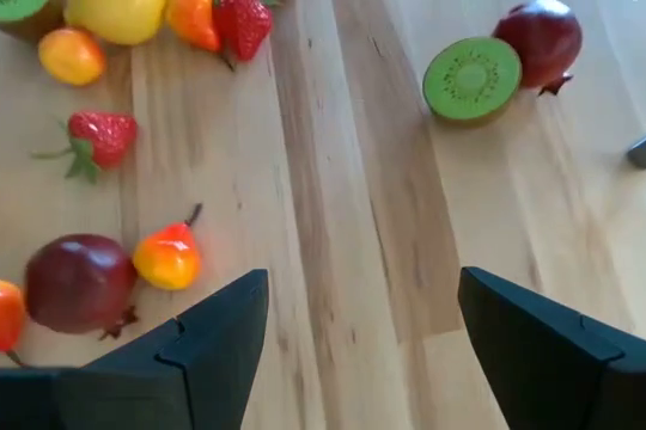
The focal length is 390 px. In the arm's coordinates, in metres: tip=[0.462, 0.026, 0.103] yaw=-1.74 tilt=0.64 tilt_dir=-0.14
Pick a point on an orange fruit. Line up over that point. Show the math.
Orange fruit: at (72, 59)
Going straight down, the gripper lands at: (358, 302)
Error right in the image ≈ -0.159 m
Error up in the image ≈ 0.131 m
Image right, in the arm's axes = (cos(yaw), sin(yaw)) = (cos(-1.74), sin(-1.74)) = (-0.168, -0.986)
Image up, in the arm's axes = (-sin(yaw), cos(yaw)) = (0.986, -0.168)
Move = error right × image right + error up × image up = -0.159 × (-0.168, -0.986) + 0.131 × (0.986, -0.168) = (0.156, 0.135) m
Goal = tip + move = (0.462, 0.026) + (0.156, 0.135) = (0.618, 0.161) m
Distance to move = √(0.156² + 0.135²) = 0.206 m
Lined up to begin with (within 0.02 m)? 0.206 ≥ 0.02, so no
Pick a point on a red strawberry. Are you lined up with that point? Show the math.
Red strawberry: at (102, 131)
Going straight down, the gripper lands at: (358, 302)
Error right in the image ≈ -0.135 m
Error up in the image ≈ 0.085 m
Image right, in the arm's axes = (cos(yaw), sin(yaw)) = (cos(-1.74), sin(-1.74)) = (-0.168, -0.986)
Image up, in the arm's axes = (-sin(yaw), cos(yaw)) = (0.986, -0.168)
Move = error right × image right + error up × image up = -0.135 × (-0.168, -0.986) + 0.085 × (0.986, -0.168) = (0.106, 0.119) m
Goal = tip + move = (0.462, 0.026) + (0.106, 0.119) = (0.568, 0.145) m
Distance to move = √(0.106² + 0.119²) = 0.159 m
Lined up (within 0.02 m)? 0.159 ≥ 0.02, so no
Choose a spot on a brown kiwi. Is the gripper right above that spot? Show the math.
Brown kiwi: at (28, 18)
Going straight down, the gripper lands at: (358, 302)
Error right in the image ≈ -0.180 m
Error up in the image ≈ 0.149 m
Image right, in the arm's axes = (cos(yaw), sin(yaw)) = (cos(-1.74), sin(-1.74)) = (-0.168, -0.986)
Image up, in the arm's axes = (-sin(yaw), cos(yaw)) = (0.986, -0.168)
Move = error right × image right + error up × image up = -0.180 × (-0.168, -0.986) + 0.149 × (0.986, -0.168) = (0.177, 0.152) m
Goal = tip + move = (0.462, 0.026) + (0.177, 0.152) = (0.639, 0.178) m
Distance to move = √(0.177² + 0.152²) = 0.233 m
Lined up (within 0.02 m)? 0.233 ≥ 0.02, so no
